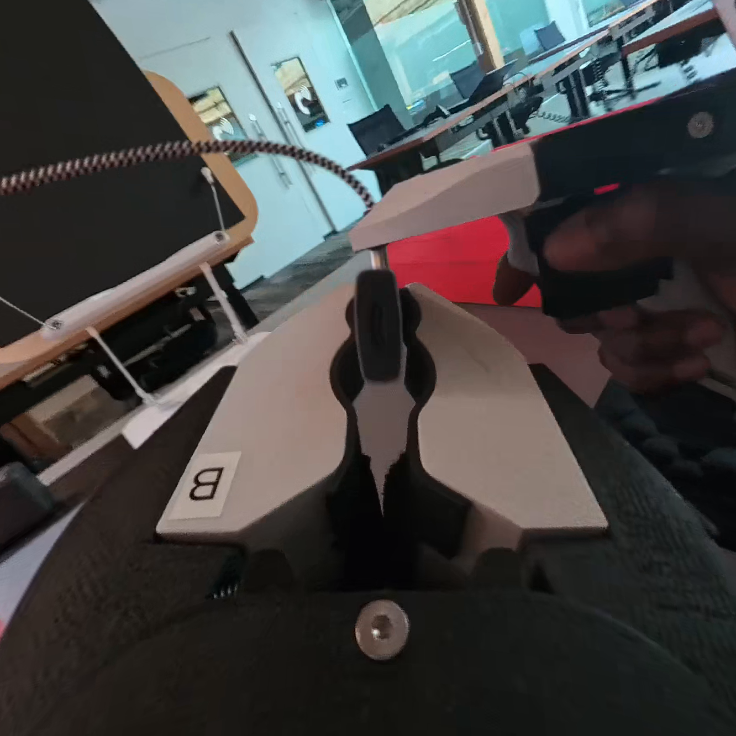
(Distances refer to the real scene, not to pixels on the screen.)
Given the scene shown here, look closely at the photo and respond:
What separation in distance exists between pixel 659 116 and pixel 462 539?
0.329 feet

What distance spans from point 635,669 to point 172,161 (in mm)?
611

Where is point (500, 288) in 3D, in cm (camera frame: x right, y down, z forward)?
(4.8, -3.0, 15.7)

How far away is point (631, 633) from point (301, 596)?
0.122 ft

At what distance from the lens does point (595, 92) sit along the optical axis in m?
3.860

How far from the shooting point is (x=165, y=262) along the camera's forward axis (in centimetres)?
50.6

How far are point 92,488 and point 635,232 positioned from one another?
1.810ft

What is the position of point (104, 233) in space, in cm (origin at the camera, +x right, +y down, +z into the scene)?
(-28.7, -15.1, 48.7)

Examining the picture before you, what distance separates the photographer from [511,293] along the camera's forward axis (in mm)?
157

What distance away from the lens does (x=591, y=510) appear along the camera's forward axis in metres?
0.067

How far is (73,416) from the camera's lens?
3.725 m

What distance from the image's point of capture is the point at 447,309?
111 millimetres

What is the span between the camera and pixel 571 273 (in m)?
0.122

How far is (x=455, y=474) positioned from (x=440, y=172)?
0.083 m

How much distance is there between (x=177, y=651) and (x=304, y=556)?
28mm

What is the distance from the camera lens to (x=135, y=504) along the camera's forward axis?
71mm

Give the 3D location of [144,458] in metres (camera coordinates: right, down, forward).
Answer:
(-0.037, 0.014, 0.078)

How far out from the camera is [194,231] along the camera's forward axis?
528mm
